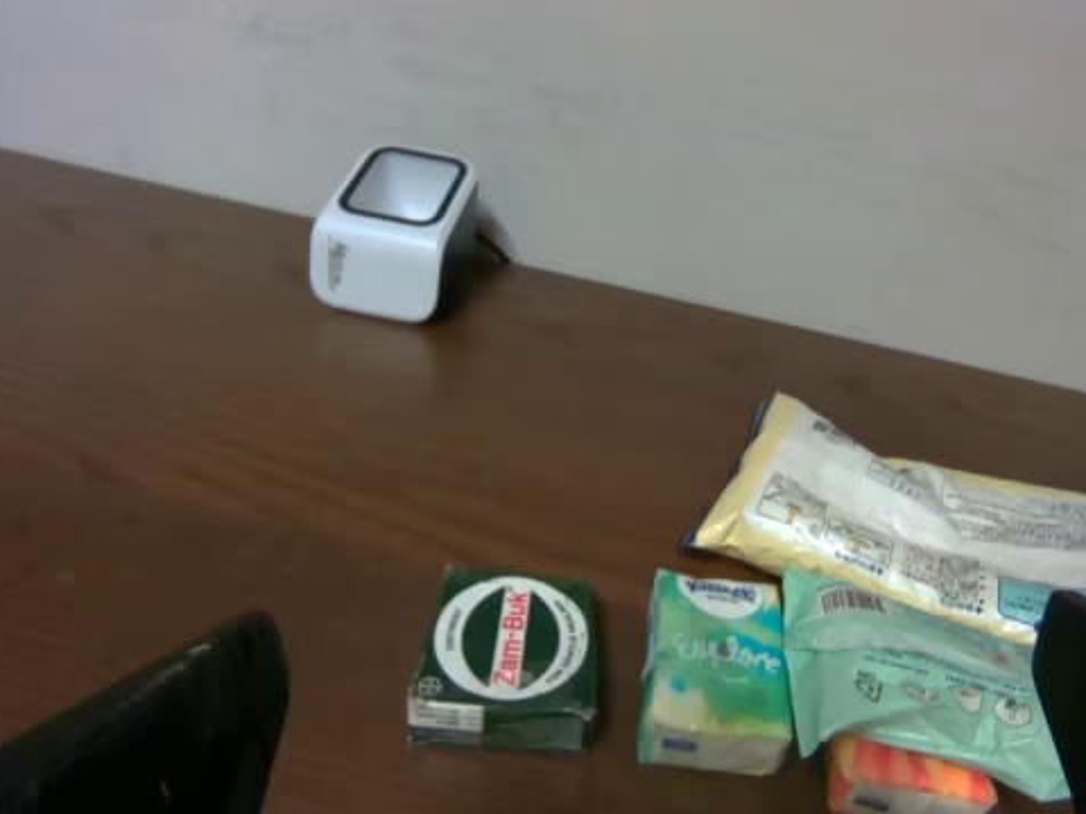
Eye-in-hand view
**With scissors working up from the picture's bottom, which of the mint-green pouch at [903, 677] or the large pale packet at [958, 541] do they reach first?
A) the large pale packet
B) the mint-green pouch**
B

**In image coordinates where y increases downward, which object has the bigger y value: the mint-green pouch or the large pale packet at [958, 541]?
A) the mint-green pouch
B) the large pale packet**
A

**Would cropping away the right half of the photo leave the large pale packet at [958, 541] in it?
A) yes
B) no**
B

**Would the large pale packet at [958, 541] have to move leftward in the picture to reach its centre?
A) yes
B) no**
A

